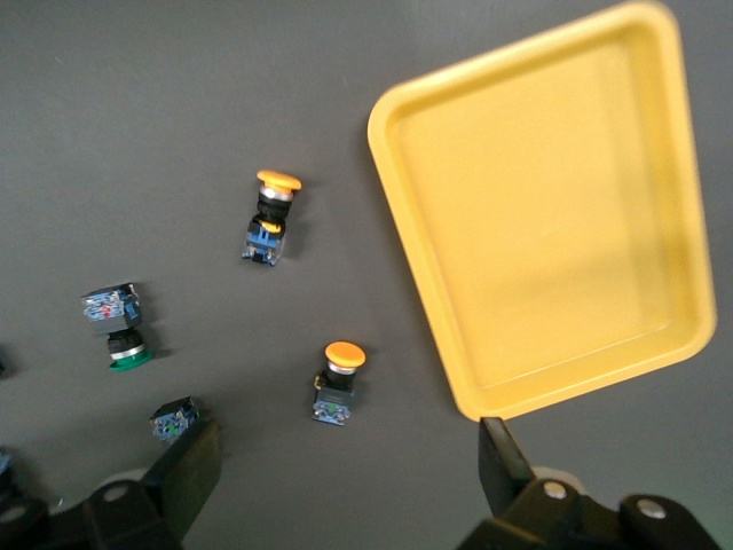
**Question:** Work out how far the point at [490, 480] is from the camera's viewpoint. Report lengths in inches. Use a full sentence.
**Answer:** The depth of the point at [490, 480] is 5.2 inches.

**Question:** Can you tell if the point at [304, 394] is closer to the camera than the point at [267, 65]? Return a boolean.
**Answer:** False

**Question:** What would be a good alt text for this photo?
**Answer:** A robot gripper over a grey surface with a yellow tray and several small push-button switches.

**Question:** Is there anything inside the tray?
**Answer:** No, the tray is empty.

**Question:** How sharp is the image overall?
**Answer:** Slightly soft and grainy

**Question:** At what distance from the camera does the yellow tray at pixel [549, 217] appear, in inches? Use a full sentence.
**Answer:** The yellow tray at pixel [549, 217] lies at roughly 16.5 inches from the camera.

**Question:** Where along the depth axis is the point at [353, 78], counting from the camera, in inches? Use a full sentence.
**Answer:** From where the picture was taken, the point at [353, 78] is about 15.1 inches away.

